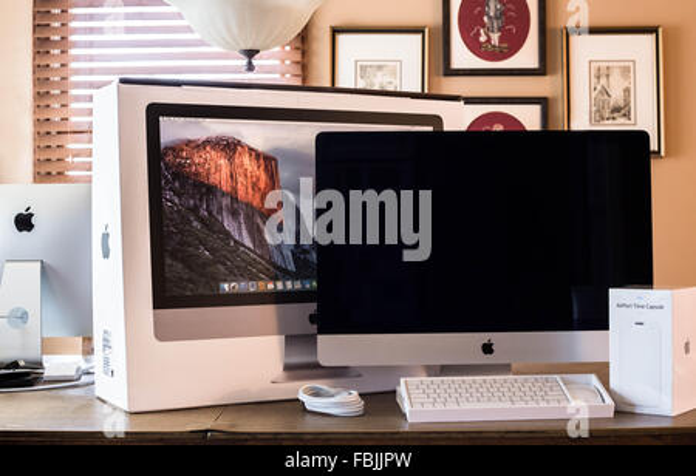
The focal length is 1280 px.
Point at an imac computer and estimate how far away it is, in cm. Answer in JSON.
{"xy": [481, 246], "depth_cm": 248.1}
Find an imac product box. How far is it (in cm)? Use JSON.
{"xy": [217, 240], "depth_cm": 251.3}
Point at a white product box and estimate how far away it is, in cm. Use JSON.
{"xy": [130, 257], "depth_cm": 243.1}
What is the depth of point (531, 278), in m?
2.484
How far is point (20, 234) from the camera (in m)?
2.918
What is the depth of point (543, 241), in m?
2.486
